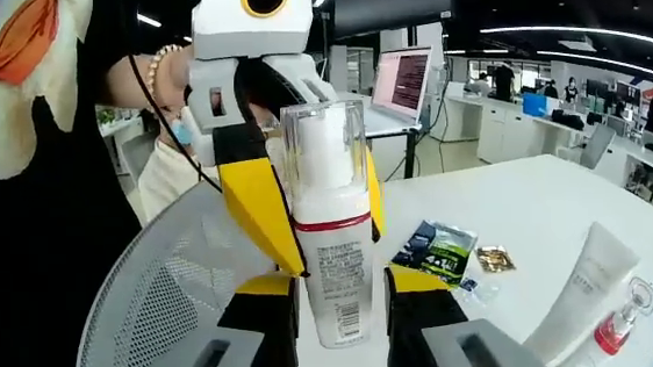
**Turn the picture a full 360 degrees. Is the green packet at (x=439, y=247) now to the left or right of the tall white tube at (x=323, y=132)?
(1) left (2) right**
(2) right

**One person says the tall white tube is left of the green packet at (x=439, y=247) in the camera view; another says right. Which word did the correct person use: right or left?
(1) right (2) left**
(2) left

